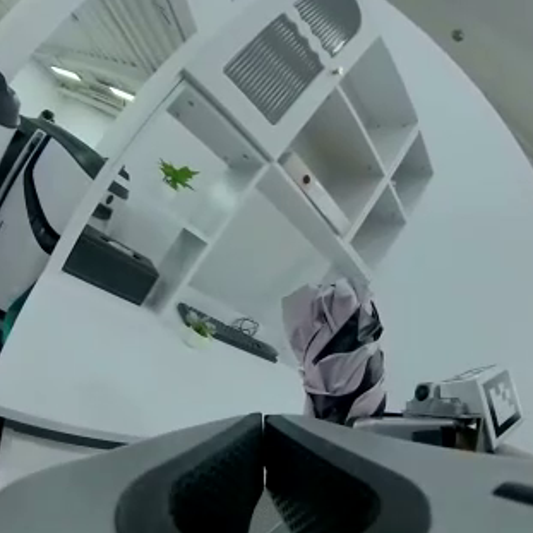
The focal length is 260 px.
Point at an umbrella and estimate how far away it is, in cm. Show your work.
Pixel: (335, 352)
Endpoints: (322, 283), (356, 419)
Apparent size = √((356 - 322)² + (419 - 283)²) = 140 px
Physical size ≈ 10.7 cm
Distance = focal length × physical size / apparent size = 260 × 10.7 / 140 = 19.9 cm
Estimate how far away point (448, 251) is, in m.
1.10
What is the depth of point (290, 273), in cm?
121.0
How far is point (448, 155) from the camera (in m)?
1.15
